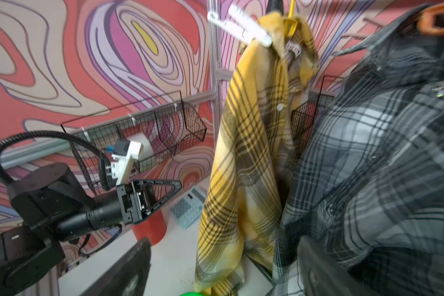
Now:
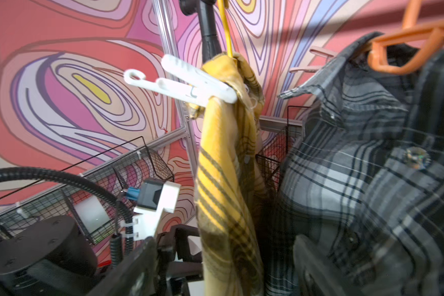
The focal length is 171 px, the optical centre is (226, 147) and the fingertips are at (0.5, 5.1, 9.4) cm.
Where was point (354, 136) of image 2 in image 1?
[393, 83]
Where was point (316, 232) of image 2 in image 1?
[342, 161]
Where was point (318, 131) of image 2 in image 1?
[359, 86]
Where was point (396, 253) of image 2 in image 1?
[408, 152]
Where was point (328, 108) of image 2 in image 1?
[375, 62]
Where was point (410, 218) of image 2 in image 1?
[424, 128]
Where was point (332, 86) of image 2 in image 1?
[382, 46]
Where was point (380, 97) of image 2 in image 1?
[419, 56]
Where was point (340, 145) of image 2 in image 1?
[380, 91]
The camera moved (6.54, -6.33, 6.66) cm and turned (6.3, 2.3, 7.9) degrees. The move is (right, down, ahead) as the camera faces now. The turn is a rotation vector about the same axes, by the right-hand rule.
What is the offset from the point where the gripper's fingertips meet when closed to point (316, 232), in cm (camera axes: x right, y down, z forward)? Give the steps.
Match in image 1: (342, 161)
Lens distortion: small
Without the rotation = (342, 161) rotated by (-6.3, -2.3, -7.9) degrees = (335, 164)
Disparity in y = 164 − 232 = -68 px
Pixels from centre = 164 − 147 = 17 px
Depth = (focal length × move down − pixels from centre × move ahead) ÷ disparity = (171 × (-6.33) − 17 × 6.66) ÷ (-68) = (-1082.43 − 113.22) ÷ (-68) = -1195.65 ÷ (-68) = 17.6 cm
Right of the camera ≈ 9.3 cm
Down from the camera ≈ 8.1 cm
From the fingertips = (right, down, depth) − fingertips = (9.3, 8.1, 17.6) − (0.5, 5.1, 9.4) = (8.8, 3.0, 8.2) cm
Between the fingers? no
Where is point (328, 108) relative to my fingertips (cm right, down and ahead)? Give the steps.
Match in image 1: (375, 62)
Lens distortion: small, but non-square pixels can throw off triangulation
Estimated depth ≈ 15.3 cm
Right of the camera ≈ 9.1 cm
Down from the camera ≈ -3.2 cm
From the fingertips = (right, down, depth) − fingertips = (9.1, -3.2, 15.3) − (0.5, 5.1, 9.4) = (8.6, -8.3, 5.9) cm
Between the fingers? no
